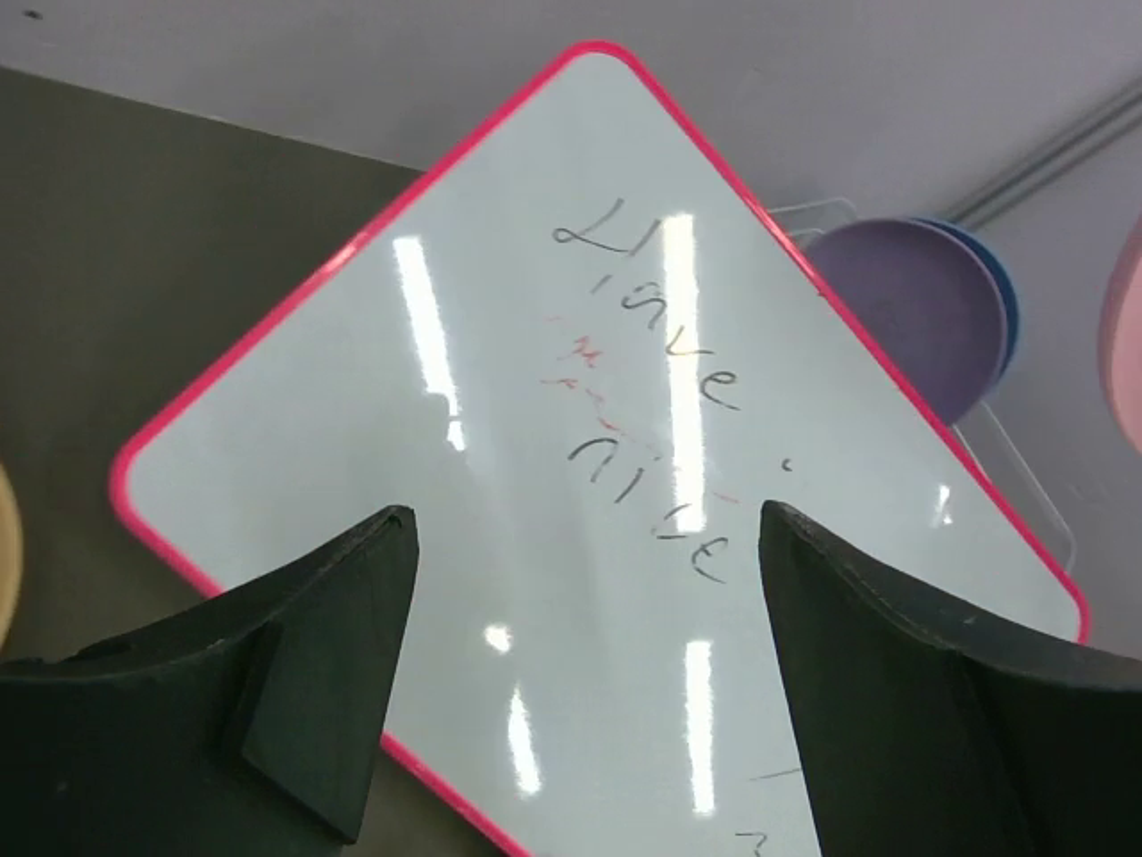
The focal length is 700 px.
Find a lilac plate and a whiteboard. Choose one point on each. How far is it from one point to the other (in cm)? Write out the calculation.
Lilac plate: at (921, 293), depth ≈ 58.2 cm
Whiteboard: at (577, 356), depth ≈ 31.6 cm
Difference across the image ≈ 29.9 cm
Depth difference = 58.2 − 31.6 = 26.6 cm
Total distance = √(difference across the image² + depth difference²) = √(29.9² + 26.6²) = 40.0 cm
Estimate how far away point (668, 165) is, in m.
0.325
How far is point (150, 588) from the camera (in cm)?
29.7
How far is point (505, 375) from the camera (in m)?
0.308
